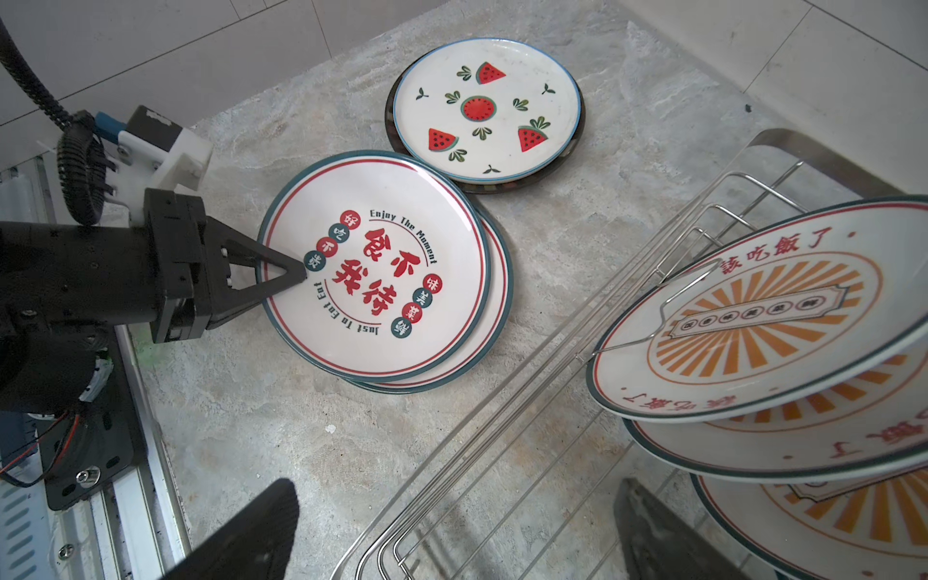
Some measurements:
How should the gripper move laterally to line up with the dark plate at 502,186: to the right or to the left?
(1) left (2) right
2
Seen from the wrist camera, is moving the sunburst plates at 763,311 toward the top character plate at 374,266 a move to the right or to the left?
(1) left (2) right
1
The sunburst plates at 763,311 is the destination. Which way should the watermelon plate at 485,108 be pushed: left or right?
(1) right (2) left
1
In which vertical direction, as seen in the image, should the gripper move to get closer to the watermelon plate at 485,108?
(1) up (2) down
1
